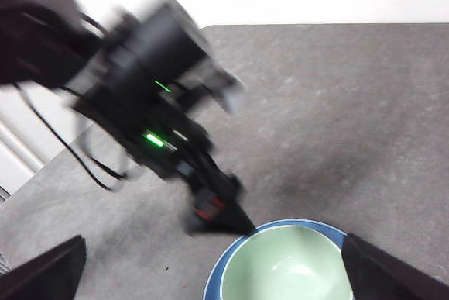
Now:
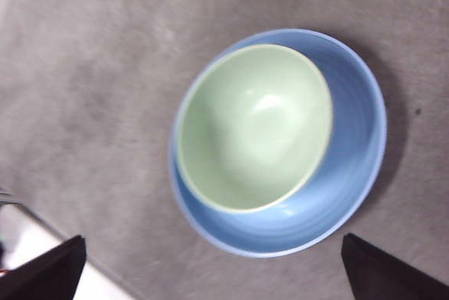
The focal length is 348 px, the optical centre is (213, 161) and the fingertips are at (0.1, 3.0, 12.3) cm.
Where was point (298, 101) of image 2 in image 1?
[323, 275]
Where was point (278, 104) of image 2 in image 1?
[305, 273]
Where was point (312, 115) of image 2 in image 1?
[334, 289]
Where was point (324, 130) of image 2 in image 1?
out of view
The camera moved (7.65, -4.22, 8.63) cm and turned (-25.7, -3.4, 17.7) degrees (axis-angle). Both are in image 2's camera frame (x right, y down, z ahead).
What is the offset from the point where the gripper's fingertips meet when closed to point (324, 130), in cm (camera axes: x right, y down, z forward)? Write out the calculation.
Same point in image 1: out of view, so can't triangulate
Estimated depth ≈ 24.9 cm
Right of the camera = (x - centre x) × depth / focal length = (324 - 213) × 24.9 / 348 = 7.9 cm
Down from the camera = (y - centre y) × depth / focal length = (130 - 161) × 24.9 / 348 = -2.2 cm
Offset = (right, down, depth) - fingertips = (7.9, -2.2, 24.9) - (0.1, 3.0, 12.3) = (7.8, -5.2, 12.6) cm
Would closing now pinch that exact spot? no
